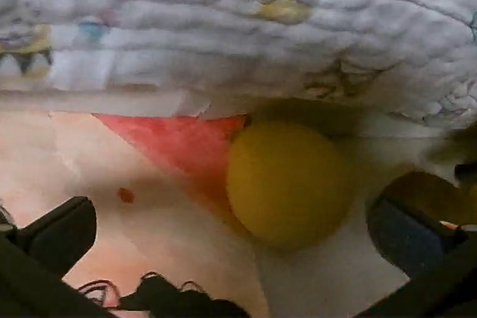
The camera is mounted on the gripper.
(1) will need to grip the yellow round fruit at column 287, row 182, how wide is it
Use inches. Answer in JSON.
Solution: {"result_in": 2.2}
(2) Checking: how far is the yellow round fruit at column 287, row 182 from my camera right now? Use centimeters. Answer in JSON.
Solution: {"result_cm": 18.7}
